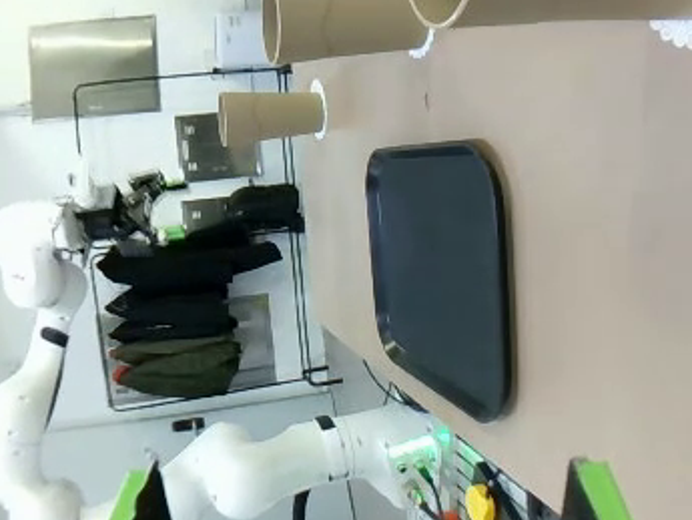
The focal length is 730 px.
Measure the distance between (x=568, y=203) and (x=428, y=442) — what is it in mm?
728

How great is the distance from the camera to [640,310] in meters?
0.449

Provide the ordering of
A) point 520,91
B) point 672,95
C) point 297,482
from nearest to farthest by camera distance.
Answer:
point 672,95 → point 520,91 → point 297,482

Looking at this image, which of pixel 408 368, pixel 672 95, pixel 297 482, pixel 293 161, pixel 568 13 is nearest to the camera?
pixel 568 13

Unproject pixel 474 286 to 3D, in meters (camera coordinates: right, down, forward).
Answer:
(0.121, 0.024, 0.678)

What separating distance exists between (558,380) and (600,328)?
0.079 m

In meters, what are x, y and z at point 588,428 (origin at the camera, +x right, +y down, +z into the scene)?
(0.183, 0.126, 0.518)

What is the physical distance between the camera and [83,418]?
4.355 meters

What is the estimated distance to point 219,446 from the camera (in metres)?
1.118

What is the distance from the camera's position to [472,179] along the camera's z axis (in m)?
0.654

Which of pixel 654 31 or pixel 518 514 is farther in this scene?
pixel 518 514

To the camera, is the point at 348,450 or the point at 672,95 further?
the point at 348,450

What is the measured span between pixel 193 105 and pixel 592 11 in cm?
436.8

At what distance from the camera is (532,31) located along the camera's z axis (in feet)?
1.746

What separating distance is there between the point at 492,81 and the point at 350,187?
44.4 cm

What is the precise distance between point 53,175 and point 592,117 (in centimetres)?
430.6

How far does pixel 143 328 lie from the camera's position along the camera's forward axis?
412.9 cm

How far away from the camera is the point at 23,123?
4190 mm

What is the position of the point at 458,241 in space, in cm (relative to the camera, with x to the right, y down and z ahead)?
(10.9, -1.8, 69.9)

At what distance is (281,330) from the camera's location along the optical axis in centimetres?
462.5

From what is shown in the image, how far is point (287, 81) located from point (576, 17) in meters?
4.373

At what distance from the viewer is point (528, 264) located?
58.7 cm

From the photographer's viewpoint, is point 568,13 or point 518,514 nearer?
point 568,13
